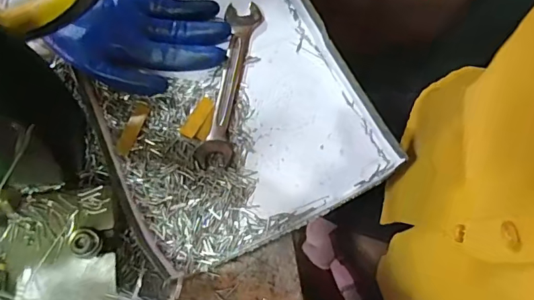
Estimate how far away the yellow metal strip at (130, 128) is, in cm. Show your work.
Edges: (145, 101), (120, 155)
Physical size across the line of sight ≈ 5.6 cm
Size in pixels = √((145 − 120)² + (155 − 101)²) = 60 px
Focal length ≈ 460 px
Depth = focal length × physical size / size in pixels = 460 × 5.6 / 60 = 42.9 cm
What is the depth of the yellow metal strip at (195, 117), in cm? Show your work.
Edges: (213, 100), (188, 138)
Physical size across the line of sight ≈ 4.3 cm
Size in pixels = √((213 − 188)² + (138 − 100)²) = 45 px
Depth = focal length × physical size / size in pixels = 460 × 4.3 / 45 = 44.0 cm
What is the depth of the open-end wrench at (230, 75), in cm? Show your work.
Edges: (239, 15), (205, 168)
Physical size across the line of sight ≈ 15.4 cm
Size in pixels = √((239 − 205)² + (168 − 15)²) = 157 px
Depth = focal length × physical size / size in pixels = 460 × 15.4 / 157 = 45.1 cm
